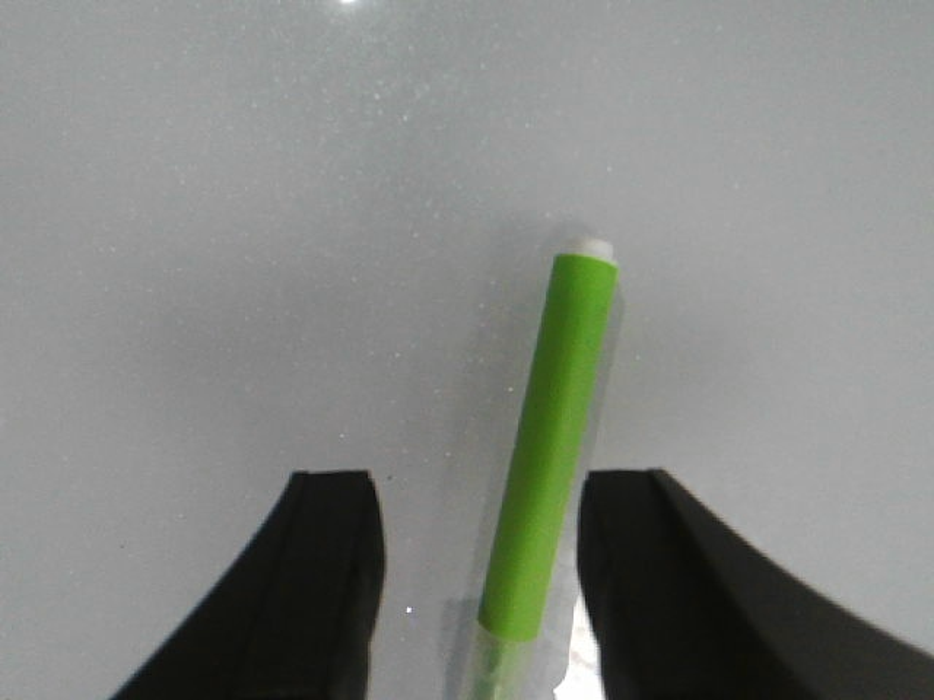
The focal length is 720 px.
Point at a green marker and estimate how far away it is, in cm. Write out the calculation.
Position in the image: (562, 378)
Opposite edges: (511, 464), (573, 477)
Size in the image = √((573 - 511)² + (477 - 464)²) = 63 px
Real size ≈ 1.5 cm
Depth = focal length · real size / size in the image = 720 · 1.5 / 63 = 17.1 cm
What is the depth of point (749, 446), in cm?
18.0
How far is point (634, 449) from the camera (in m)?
0.183
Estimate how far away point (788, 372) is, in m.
0.181
